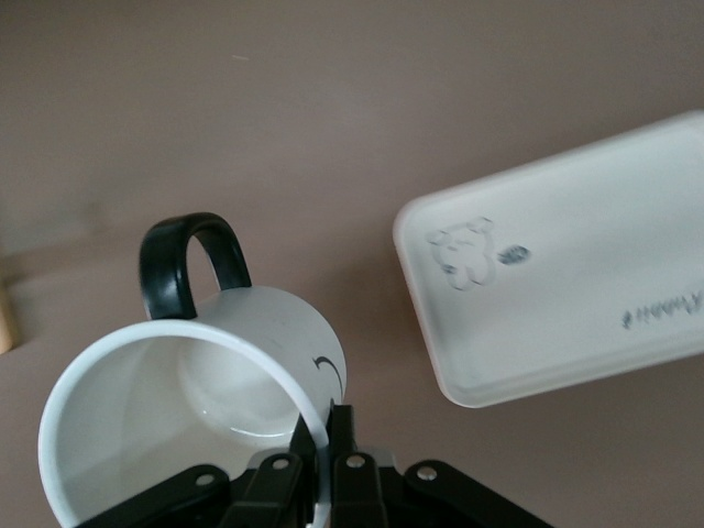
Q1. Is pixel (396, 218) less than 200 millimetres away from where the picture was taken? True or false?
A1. false

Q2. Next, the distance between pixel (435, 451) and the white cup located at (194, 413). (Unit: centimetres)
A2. 32.9 centimetres

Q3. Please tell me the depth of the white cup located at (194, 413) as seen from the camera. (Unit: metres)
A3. 0.198 metres

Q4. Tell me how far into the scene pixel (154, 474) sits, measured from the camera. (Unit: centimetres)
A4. 16.7 centimetres

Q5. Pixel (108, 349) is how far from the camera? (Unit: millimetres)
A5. 128 millimetres

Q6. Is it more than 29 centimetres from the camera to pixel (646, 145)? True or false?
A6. true

